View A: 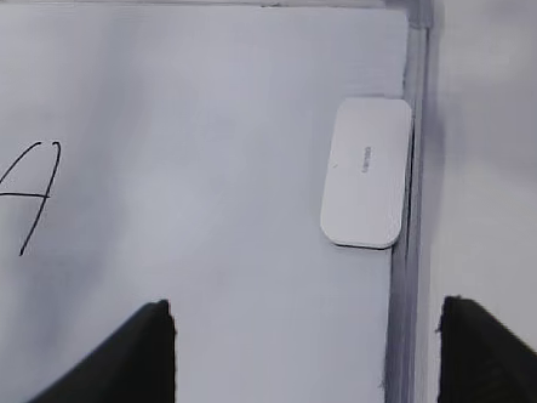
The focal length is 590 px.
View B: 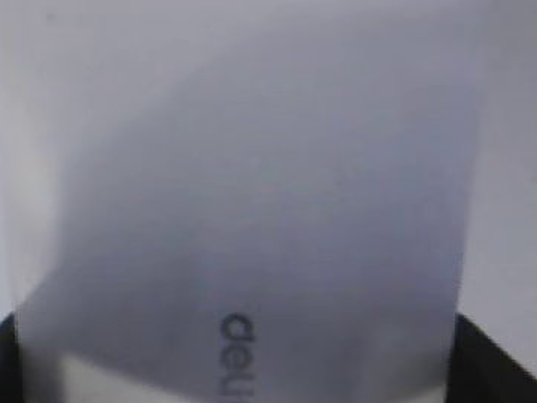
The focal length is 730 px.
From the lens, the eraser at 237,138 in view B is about 92 millimetres away.
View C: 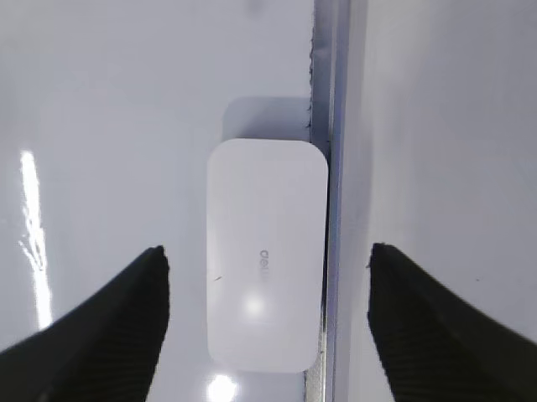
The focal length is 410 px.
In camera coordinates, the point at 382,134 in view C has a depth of 234 millimetres.
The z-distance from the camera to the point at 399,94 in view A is 518 millimetres.
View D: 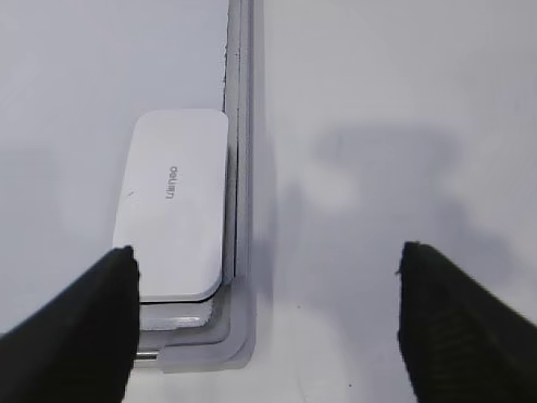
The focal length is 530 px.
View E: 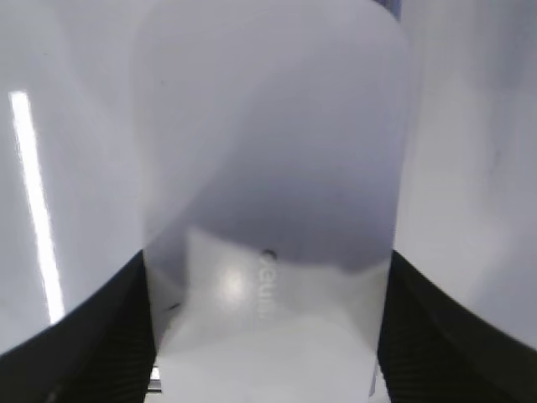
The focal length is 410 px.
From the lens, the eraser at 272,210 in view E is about 97 millimetres away.
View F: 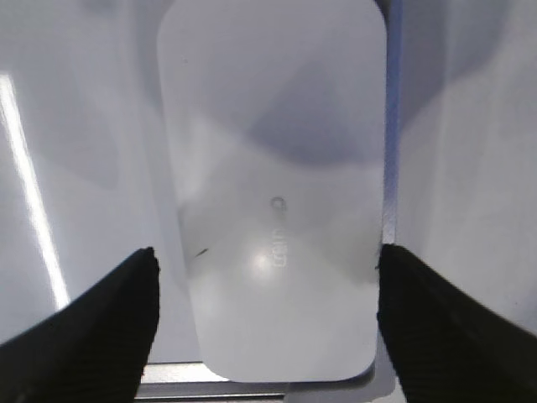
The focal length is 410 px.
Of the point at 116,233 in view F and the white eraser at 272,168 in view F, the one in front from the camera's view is the white eraser at 272,168 in view F.
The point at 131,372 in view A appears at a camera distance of 95 millimetres.
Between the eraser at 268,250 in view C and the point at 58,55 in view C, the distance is 155 millimetres.
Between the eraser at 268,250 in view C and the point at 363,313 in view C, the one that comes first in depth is the eraser at 268,250 in view C.
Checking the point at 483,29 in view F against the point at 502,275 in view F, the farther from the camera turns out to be the point at 502,275 in view F.
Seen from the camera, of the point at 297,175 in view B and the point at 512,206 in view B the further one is the point at 512,206 in view B.
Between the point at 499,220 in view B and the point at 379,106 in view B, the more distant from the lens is the point at 499,220 in view B.
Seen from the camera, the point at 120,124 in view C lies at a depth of 233 millimetres.
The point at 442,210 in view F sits 165 millimetres from the camera.
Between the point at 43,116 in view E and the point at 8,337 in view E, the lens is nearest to the point at 43,116 in view E.
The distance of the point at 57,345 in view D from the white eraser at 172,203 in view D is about 229 millimetres.
